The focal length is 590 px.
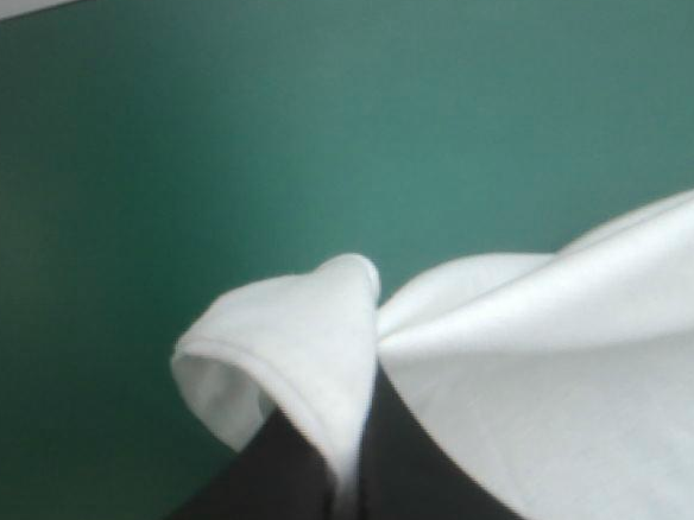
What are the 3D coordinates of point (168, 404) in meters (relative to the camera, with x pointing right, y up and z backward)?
(-0.075, -0.061, -0.250)

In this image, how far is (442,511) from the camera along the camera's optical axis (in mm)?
67

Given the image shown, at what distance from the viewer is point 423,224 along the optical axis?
271mm

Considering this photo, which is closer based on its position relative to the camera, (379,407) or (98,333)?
(379,407)

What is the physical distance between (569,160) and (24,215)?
0.255m

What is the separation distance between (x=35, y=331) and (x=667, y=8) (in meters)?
0.340

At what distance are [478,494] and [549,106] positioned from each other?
25.1cm

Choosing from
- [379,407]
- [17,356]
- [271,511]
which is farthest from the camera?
[17,356]

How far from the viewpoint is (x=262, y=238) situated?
0.269 meters

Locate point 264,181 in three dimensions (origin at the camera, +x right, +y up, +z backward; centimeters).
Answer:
(-3.9, 3.8, -27.6)

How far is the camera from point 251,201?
0.898 feet

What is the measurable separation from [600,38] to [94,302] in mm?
274

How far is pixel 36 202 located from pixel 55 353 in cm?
7.2

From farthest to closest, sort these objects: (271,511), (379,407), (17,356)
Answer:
(17,356) > (379,407) > (271,511)

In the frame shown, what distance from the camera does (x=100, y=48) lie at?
0.967 ft

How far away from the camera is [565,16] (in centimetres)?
29.8

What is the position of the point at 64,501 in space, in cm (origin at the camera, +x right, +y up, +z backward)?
(-11.4, -9.7, -24.1)

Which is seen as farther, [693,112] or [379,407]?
[693,112]

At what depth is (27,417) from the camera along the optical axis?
0.249m

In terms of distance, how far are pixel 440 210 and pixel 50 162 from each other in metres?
0.186

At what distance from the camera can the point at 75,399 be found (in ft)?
0.821

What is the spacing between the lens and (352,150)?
0.280 meters
